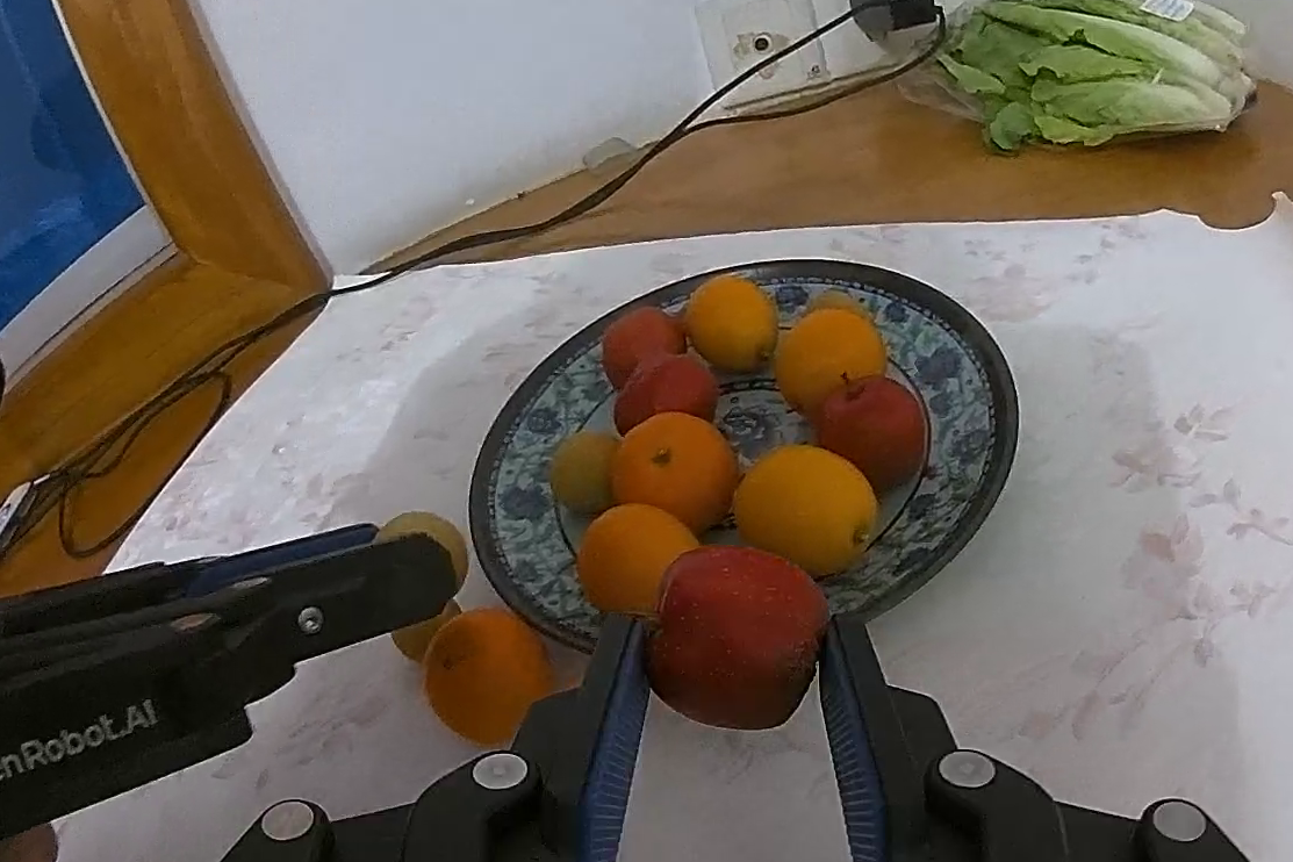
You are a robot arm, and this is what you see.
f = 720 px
### Between the blue-patterned plate @ (x=946, y=356) and the image centre, which has the smaller pixel x-coordinate, the centre or the object?
the centre

### From the camera's angle, does the orange @ (x=488, y=665) head right if it's pushed away from the red apple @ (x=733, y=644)?
no

### A vertical partition drawn in the image halfway between the red apple and the orange @ (x=488, y=665) splits the picture in two. Which part holds the orange @ (x=488, y=665): right or left?
left

### Towing the red apple and the orange @ (x=488, y=665) away from the lens together, is the orange @ (x=488, y=665) the trailing one?
no

### If a depth map placed the red apple at the distance where the orange @ (x=488, y=665) really is, would the mapped distance for the red apple be too low or too high?
too high

